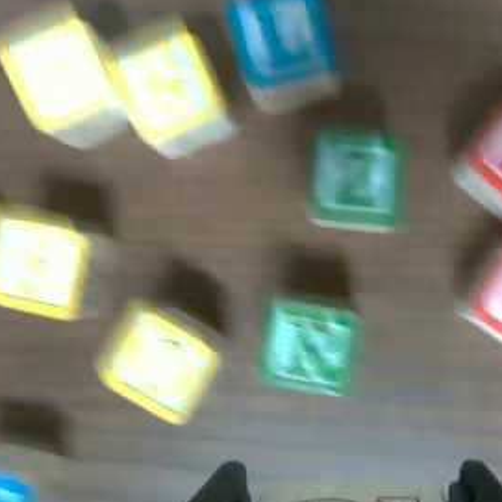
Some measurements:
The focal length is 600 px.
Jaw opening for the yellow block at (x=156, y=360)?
Looks like 0.038 m.
